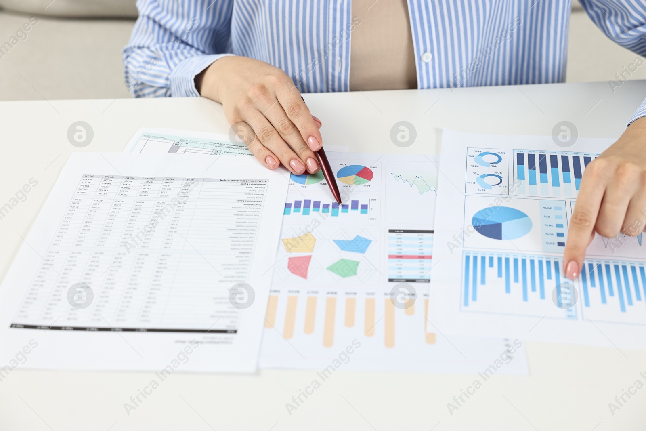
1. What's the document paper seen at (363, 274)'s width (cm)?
18.7cm.
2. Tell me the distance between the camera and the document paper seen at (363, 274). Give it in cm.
53.5cm.
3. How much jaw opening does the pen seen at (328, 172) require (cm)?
0.8cm.
